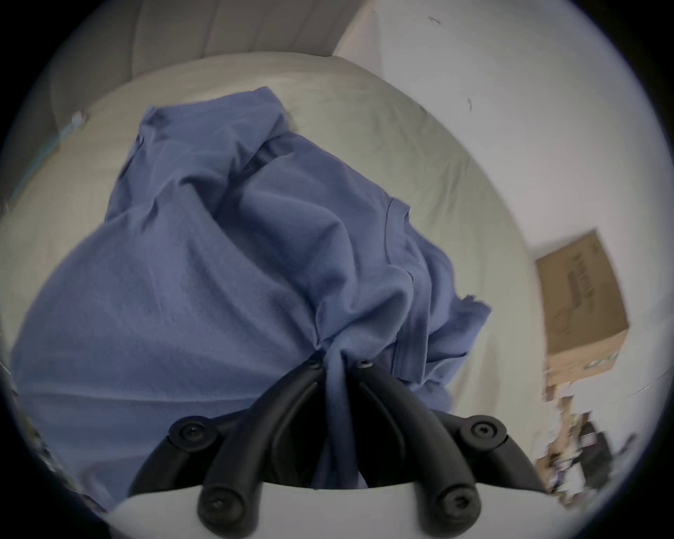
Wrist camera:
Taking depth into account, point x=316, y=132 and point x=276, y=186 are 11 centimetres apart.
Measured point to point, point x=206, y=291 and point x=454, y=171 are 49 centimetres apart.
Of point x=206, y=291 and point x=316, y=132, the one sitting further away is point x=316, y=132.
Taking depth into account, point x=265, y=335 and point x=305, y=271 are 4 centimetres apart.
